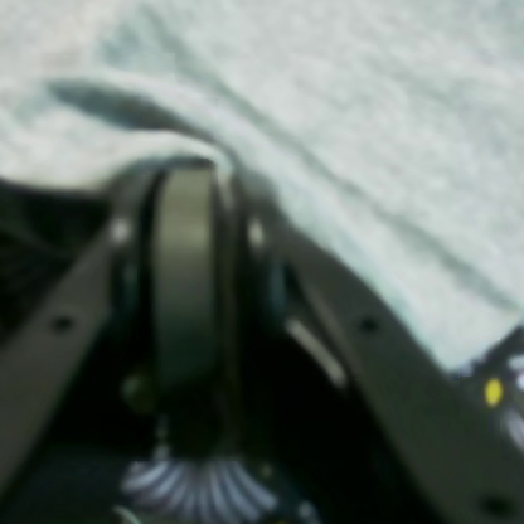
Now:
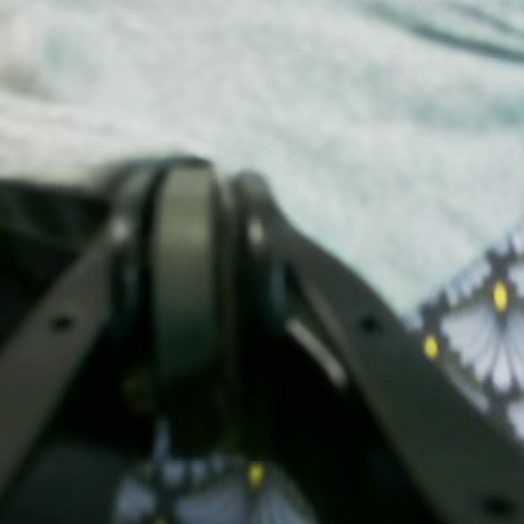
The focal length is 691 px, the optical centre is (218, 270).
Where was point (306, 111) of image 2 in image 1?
[433, 49]
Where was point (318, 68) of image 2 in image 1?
[444, 0]
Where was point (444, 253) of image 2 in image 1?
out of view
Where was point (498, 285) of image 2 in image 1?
out of view
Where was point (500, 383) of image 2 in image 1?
out of view
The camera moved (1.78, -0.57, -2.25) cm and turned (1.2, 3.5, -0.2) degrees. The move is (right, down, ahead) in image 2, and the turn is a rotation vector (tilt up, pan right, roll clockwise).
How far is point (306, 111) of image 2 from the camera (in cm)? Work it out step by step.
Match in image 1: (433, 49)
Lens distortion: small
Without the rotation = (433, 49) rotated by (-1.2, -3.5, 0.2) degrees = (387, 69)
Shift in x = 387 - 306 = 81 px
Pixels from centre = 387 - 218 = 169 px
Depth = (focal length · move right - pixels from centre · move ahead) / shift = (691 · 1.78 - 169 · (-2.25)) / 81 = (1229.98 - (-380.25)) / 81 = 1610.23 / 81 = 19.9 cm
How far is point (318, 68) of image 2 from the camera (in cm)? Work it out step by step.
Match in image 1: (444, 0)
Lens distortion: small
Without the rotation = (444, 0) rotated by (-1.2, -3.5, 0.2) degrees = (397, 22)
Shift in x = 397 - 318 = 79 px
Pixels from centre = 397 - 218 = 179 px
Depth = (focal length · move right - pixels from centre · move ahead) / shift = (691 · 1.78 - 179 · (-2.25)) / 79 = (1229.98 - (-402.75)) / 79 = 1632.73 / 79 = 20.7 cm
